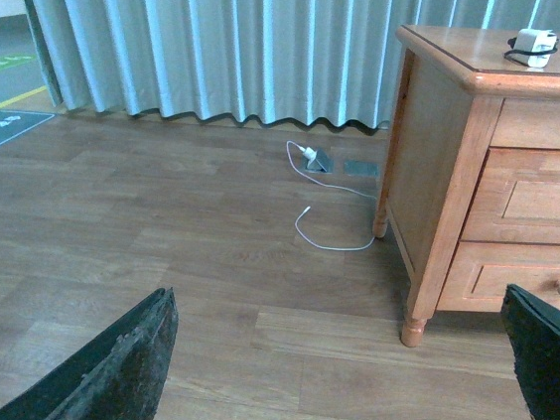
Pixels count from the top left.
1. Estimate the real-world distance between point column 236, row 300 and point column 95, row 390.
0.783 m
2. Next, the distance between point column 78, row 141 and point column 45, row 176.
0.265 m
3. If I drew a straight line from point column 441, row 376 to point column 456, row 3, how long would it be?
1.176 m
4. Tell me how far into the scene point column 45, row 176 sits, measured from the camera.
1.239 m
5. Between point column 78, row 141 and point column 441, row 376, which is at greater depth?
point column 78, row 141
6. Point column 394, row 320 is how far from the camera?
0.785 m
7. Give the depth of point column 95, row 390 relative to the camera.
0.067 m
